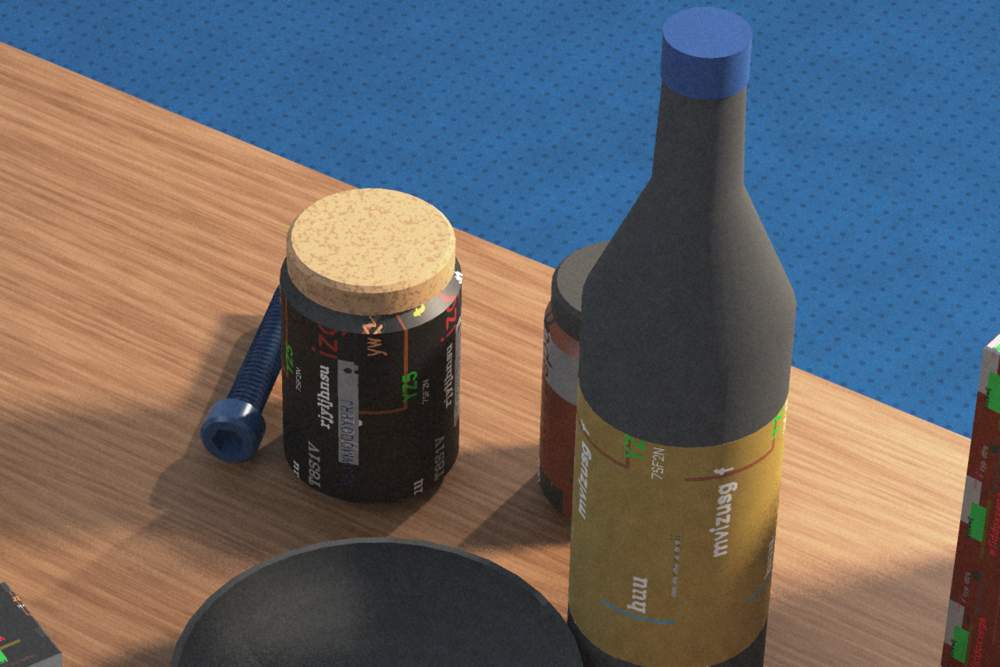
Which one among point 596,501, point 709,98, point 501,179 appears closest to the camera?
point 709,98

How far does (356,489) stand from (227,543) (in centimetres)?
5.6

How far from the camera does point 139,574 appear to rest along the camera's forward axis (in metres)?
1.452

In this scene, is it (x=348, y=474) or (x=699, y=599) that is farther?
(x=348, y=474)

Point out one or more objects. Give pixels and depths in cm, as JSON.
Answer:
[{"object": "bottle", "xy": [683, 387], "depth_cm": 127.3}]

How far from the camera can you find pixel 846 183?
3.189 meters

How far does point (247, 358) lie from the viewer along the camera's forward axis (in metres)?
1.528

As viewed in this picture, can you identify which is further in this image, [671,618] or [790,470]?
[790,470]

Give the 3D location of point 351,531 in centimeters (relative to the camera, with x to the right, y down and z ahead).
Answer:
(-6.0, 8.0, 147.4)

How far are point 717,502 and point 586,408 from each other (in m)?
0.058

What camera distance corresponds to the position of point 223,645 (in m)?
1.389

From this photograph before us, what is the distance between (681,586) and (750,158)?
190.5 cm

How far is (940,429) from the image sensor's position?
5.019 ft

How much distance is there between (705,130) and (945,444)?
33.4 centimetres

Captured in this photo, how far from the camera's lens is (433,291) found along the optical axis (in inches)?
56.21

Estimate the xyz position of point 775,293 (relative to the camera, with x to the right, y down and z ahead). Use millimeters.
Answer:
(96, -14, 1277)

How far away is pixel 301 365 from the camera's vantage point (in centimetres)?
144.9

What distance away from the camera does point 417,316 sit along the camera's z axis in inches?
56.21
